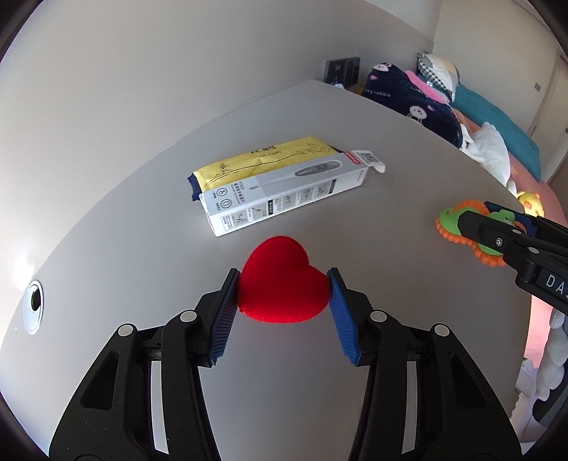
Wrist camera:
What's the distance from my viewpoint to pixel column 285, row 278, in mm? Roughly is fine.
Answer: about 101 mm
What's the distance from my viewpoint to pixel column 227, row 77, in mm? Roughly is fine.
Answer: about 232 mm
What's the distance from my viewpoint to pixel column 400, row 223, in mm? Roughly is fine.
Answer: about 178 mm
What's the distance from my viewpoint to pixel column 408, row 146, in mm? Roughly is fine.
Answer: about 251 mm
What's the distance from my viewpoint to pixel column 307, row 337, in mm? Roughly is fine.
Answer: about 126 mm
